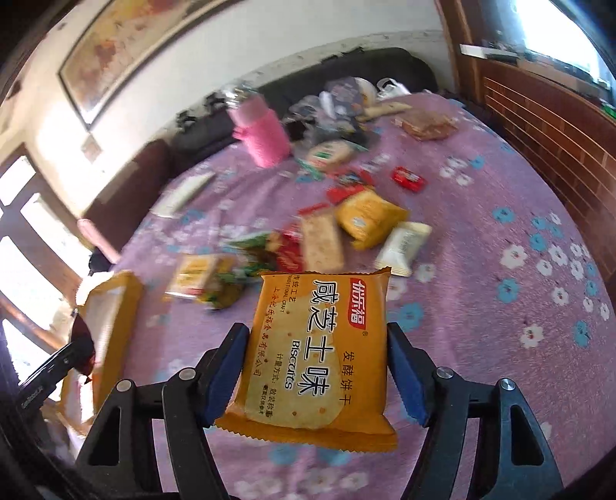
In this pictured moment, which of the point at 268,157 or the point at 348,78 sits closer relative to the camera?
the point at 348,78

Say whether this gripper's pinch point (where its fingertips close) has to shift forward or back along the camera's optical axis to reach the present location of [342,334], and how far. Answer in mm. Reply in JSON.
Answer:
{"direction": "back", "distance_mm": 27}

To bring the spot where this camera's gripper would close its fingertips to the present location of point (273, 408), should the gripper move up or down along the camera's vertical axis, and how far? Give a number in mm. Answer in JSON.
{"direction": "down", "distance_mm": 23}

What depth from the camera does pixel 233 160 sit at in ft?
1.848

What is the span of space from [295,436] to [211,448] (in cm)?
15.8

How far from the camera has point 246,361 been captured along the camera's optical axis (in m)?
0.098

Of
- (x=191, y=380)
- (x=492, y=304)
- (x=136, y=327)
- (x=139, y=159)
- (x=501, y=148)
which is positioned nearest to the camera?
(x=191, y=380)

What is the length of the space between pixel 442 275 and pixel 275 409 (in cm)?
17.1

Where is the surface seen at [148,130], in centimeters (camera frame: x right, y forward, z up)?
(-143.1, 141.6, 115.2)

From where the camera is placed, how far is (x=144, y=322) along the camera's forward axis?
299 millimetres

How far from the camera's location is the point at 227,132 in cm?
129.7

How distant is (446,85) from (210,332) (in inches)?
69.80

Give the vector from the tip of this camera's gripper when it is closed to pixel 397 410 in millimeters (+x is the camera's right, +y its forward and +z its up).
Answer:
(57, 7, -67)

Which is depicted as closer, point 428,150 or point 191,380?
point 191,380

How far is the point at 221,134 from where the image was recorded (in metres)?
1.307

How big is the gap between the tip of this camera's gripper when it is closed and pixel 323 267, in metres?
0.104

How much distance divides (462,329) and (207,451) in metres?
0.178

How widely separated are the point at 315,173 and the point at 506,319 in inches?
12.67

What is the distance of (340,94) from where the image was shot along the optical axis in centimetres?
33.3

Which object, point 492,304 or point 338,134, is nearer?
point 492,304

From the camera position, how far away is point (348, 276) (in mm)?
122

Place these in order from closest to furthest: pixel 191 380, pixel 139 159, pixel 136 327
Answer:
pixel 191 380 < pixel 136 327 < pixel 139 159

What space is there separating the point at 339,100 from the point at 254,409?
436mm

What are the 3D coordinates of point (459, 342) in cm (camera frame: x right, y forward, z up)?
(10.9, 14.6, -5.9)

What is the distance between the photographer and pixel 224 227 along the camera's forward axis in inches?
14.08

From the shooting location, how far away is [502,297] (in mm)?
147

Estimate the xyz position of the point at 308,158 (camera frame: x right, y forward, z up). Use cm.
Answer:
(-1.0, 37.4, 17.9)
